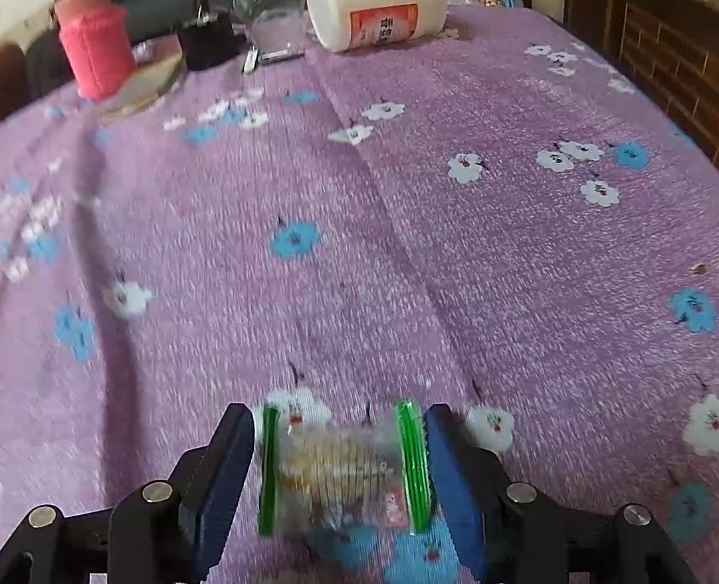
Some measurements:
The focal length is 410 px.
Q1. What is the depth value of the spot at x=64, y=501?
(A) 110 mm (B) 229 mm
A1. (A)

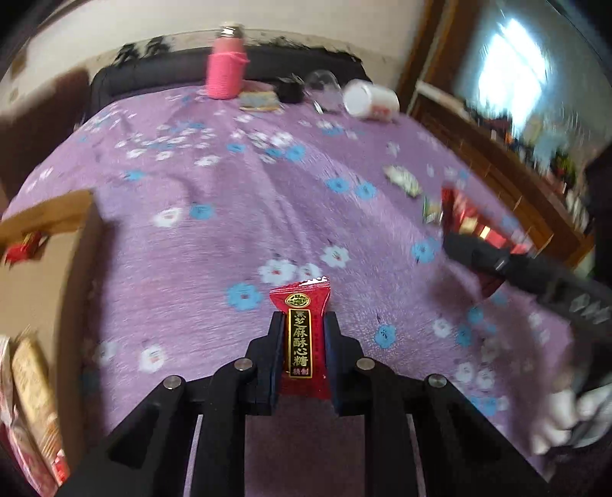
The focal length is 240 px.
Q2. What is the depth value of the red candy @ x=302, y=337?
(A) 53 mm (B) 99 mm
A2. (B)

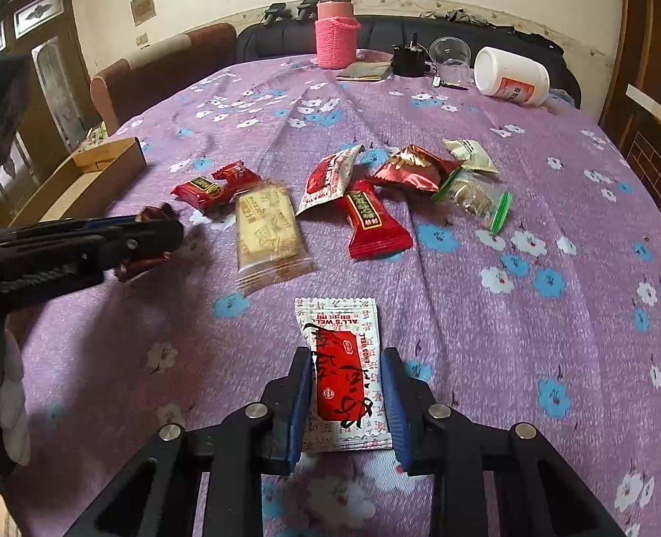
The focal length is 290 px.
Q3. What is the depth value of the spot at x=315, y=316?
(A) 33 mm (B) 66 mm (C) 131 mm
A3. (C)

